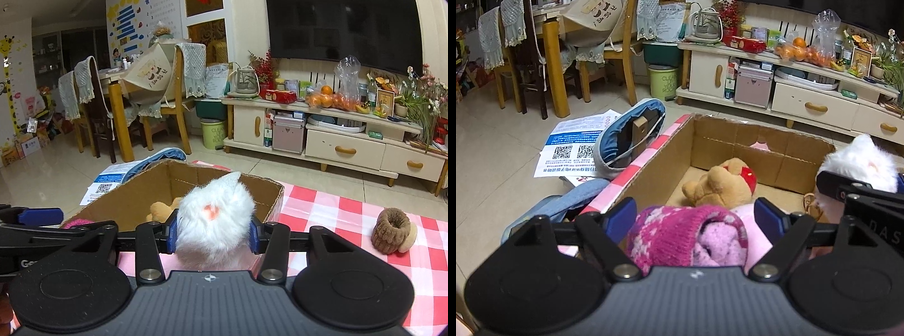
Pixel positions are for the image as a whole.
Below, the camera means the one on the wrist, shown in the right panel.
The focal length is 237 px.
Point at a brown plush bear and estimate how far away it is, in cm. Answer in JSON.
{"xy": [723, 184], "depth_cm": 24.0}
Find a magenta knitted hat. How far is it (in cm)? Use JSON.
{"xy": [679, 234], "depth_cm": 11.3}
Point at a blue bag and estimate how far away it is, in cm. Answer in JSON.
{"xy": [631, 139], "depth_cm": 49.9}
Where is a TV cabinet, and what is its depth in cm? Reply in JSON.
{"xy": [793, 95], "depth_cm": 117.8}
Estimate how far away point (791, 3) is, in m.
1.116
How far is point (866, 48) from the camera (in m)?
1.062
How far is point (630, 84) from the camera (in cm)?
138.2
